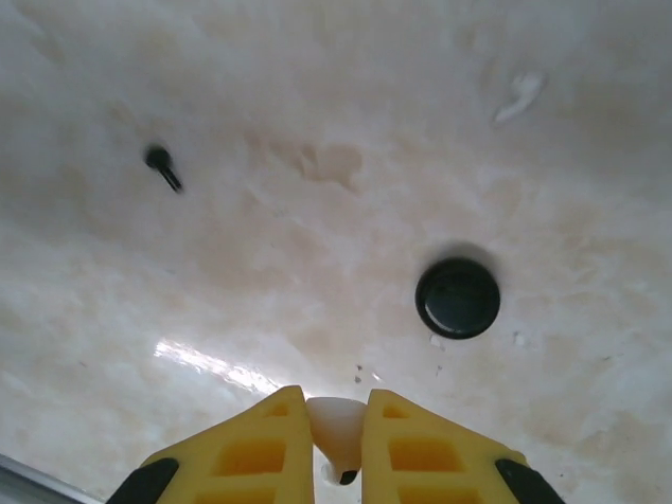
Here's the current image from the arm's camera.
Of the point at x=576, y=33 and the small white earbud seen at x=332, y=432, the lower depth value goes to the small white earbud seen at x=332, y=432.
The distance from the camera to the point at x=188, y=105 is 270 mm.
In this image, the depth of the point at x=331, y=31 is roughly 257 mm.
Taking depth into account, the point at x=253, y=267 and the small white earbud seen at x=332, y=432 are 205 mm apart.
